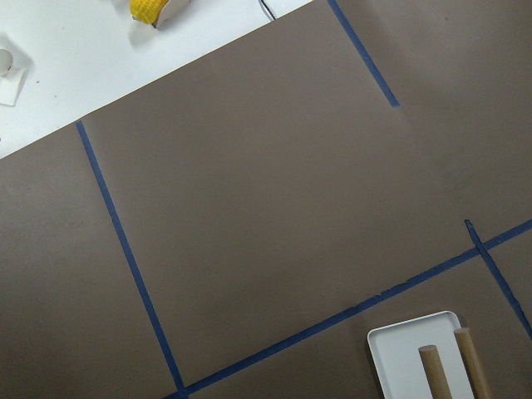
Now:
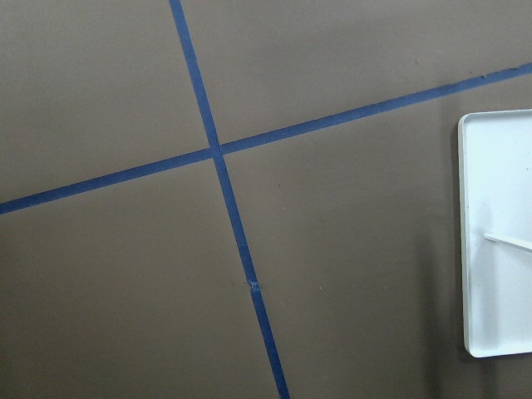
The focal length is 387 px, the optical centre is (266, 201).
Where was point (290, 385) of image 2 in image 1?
out of view
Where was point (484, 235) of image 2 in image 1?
out of view
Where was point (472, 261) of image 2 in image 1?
out of view
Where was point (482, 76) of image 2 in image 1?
[377, 295]
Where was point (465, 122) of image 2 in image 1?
[372, 337]
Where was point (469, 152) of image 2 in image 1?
[383, 360]
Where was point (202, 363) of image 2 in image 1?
out of view
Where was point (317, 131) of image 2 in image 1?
[257, 364]
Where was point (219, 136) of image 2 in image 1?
[183, 381]
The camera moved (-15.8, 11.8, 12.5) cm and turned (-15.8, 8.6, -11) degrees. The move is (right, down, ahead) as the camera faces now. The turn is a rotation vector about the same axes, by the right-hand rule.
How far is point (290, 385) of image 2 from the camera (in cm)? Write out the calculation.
In image 1: out of view, so can't triangulate
Depth by eye ≈ 38.7 cm
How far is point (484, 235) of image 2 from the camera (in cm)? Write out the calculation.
In image 1: out of view, so can't triangulate
Depth by eye ≈ 38.2 cm
